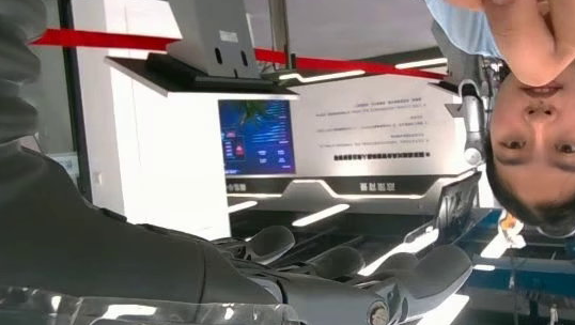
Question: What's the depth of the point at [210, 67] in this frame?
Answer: 51.0 in

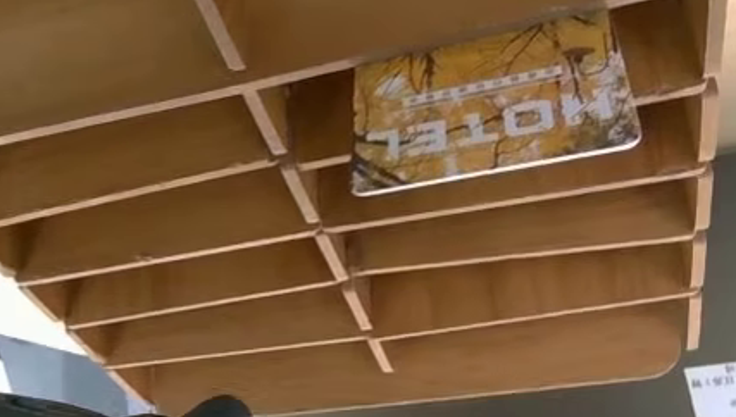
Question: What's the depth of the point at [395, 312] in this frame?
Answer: 9.3 in

